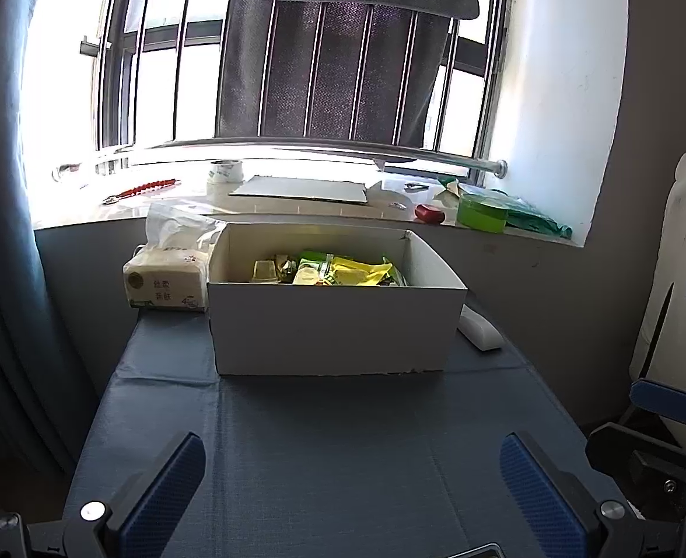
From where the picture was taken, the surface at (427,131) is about 100.6 cm away.
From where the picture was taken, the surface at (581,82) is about 65.1 cm away.
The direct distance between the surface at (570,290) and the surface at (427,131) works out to 61.2 cm.
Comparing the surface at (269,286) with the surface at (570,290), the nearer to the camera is the surface at (269,286).
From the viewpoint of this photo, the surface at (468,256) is 66.7 cm away.
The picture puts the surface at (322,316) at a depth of 37.6 cm.
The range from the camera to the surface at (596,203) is 65.5 cm.
